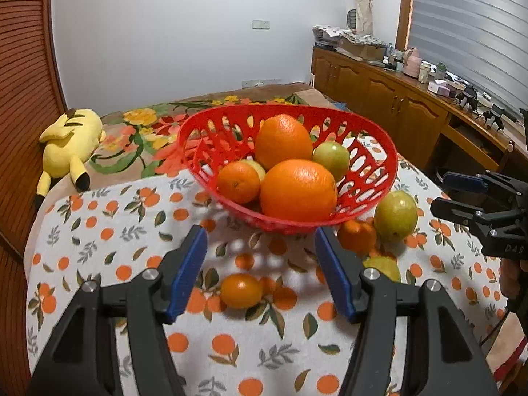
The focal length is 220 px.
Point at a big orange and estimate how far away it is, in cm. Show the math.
Pixel: (297, 190)
Opposite edges: (260, 187), (336, 193)
Size in pixels = √((336 − 260)² + (193 − 187)²) = 76 px
True size ≈ 8.0 cm
Distance = focal length × true size ÷ size in pixels = 220 × 8.0 ÷ 76 = 23.2 cm
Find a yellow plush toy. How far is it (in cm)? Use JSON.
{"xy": [79, 131], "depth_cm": 66.8}
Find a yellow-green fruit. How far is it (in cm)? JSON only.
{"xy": [396, 213], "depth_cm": 22.3}
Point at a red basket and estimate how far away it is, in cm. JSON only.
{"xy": [224, 133], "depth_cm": 31.2}
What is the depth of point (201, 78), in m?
1.908
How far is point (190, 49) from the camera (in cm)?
169.3
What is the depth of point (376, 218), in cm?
24.6
